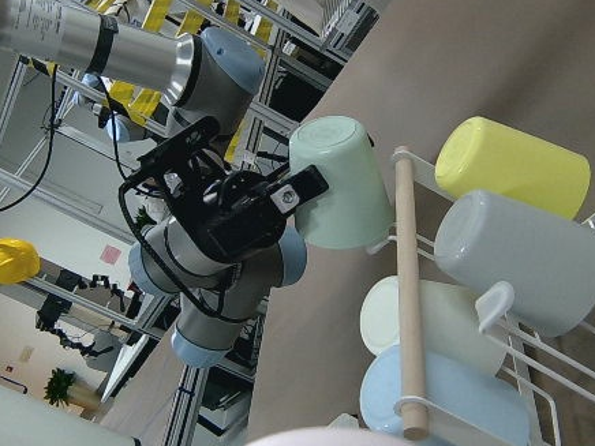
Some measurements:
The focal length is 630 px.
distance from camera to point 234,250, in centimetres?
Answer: 57.1 centimetres
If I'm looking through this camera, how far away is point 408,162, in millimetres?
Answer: 496 millimetres
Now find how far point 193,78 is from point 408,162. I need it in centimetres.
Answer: 33.1 centimetres
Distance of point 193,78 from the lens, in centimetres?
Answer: 72.4 centimetres
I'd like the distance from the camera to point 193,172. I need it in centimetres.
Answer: 60.6 centimetres
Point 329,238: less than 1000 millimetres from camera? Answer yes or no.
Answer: Yes
